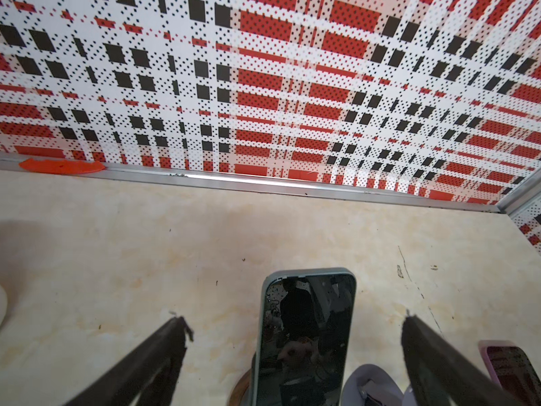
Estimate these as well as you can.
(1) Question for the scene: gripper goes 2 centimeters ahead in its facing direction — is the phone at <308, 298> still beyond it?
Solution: Yes.
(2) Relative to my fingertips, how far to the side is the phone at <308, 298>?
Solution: 1.1 centimeters right, more or less.
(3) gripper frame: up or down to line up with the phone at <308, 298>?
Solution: Move the gripper down.
